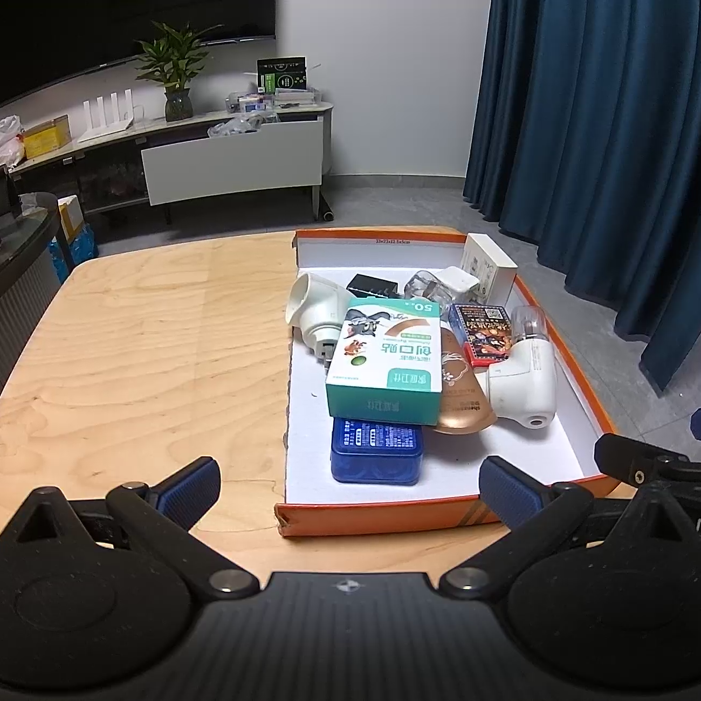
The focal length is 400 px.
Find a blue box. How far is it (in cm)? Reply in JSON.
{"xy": [369, 451], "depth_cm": 26.3}
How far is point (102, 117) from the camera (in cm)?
115.8
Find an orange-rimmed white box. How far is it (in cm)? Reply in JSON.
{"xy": [327, 252], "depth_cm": 43.4}
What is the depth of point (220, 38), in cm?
109.1
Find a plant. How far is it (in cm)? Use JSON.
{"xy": [171, 59], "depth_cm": 97.7}
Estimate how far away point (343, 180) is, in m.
1.738
